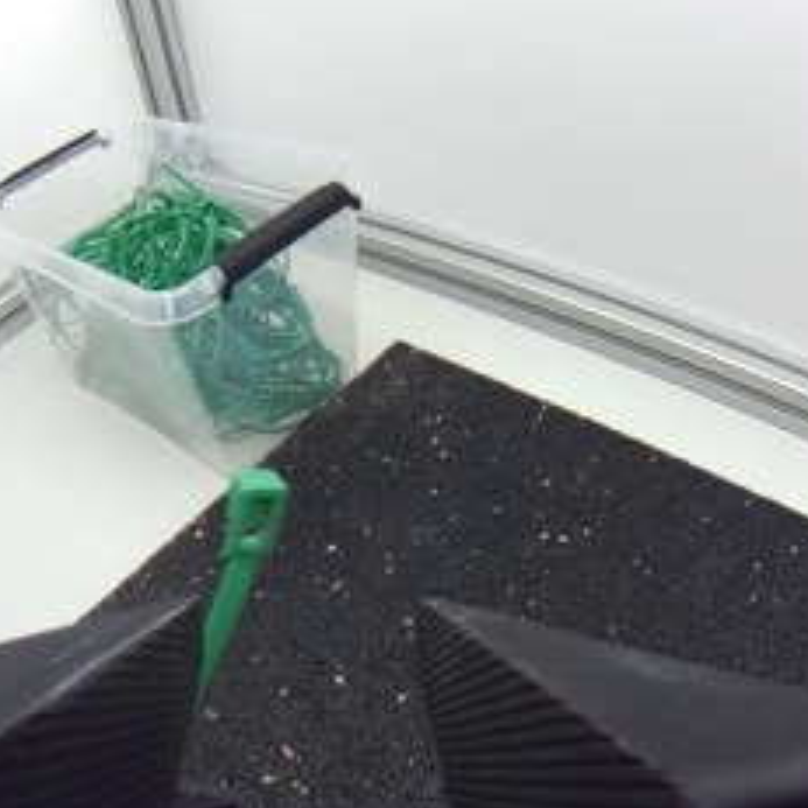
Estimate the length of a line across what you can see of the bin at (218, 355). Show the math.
Physical size: about 25.0 cm
Edges: (9, 258), (356, 327)
Size in the image = sqrt((356 - 9)^2 + (327 - 258)^2) = 354 px
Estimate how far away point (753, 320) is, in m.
0.53
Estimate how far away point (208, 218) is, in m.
0.56
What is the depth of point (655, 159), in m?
0.51
